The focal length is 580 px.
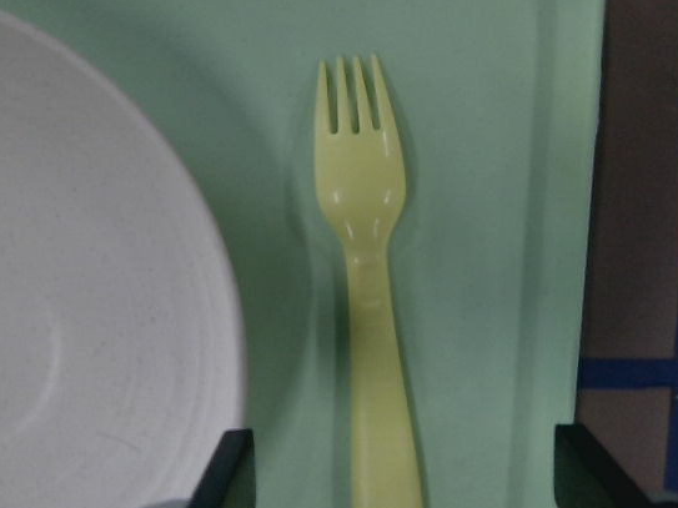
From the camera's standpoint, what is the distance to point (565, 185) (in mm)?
168

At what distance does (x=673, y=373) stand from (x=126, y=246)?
0.562 feet

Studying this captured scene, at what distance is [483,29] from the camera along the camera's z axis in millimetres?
167

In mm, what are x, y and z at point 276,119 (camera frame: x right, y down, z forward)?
(-19, -40, 172)

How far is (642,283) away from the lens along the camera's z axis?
174mm

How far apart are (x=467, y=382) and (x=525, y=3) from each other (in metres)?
0.115

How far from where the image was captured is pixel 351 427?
7.15 inches

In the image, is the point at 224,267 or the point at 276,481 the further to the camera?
the point at 276,481

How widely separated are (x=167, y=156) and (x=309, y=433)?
0.094m

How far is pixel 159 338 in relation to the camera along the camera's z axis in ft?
0.582

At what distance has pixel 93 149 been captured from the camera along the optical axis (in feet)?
0.555

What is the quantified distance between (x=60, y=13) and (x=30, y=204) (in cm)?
5.7

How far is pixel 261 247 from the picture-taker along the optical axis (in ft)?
0.579

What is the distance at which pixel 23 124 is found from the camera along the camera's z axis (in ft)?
0.561

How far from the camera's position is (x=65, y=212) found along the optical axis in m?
0.175

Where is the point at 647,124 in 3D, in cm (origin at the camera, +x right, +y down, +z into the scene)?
(9.2, -3.9, 16.8)

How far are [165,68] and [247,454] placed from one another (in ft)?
0.367

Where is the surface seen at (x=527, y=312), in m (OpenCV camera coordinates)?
(0.057, 0.018, 0.175)

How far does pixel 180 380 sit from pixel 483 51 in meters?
0.133
